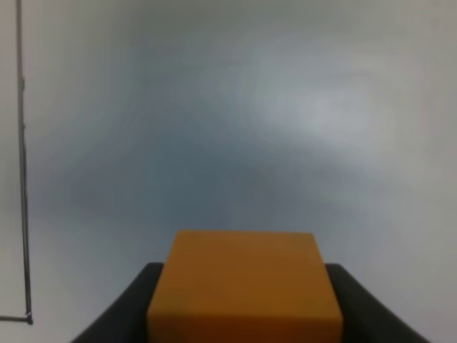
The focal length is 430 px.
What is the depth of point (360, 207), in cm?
20.1
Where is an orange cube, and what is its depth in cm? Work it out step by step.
Position in the image: (232, 286)
Opposite edges: (156, 286), (331, 286)
Apparent span = 331 - 156 = 175 px
True span ≈ 4.1 cm
Depth = focal length * true span / apparent span = 430 * 4.1 / 175 = 10.1 cm
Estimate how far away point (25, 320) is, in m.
0.221
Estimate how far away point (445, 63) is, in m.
0.186
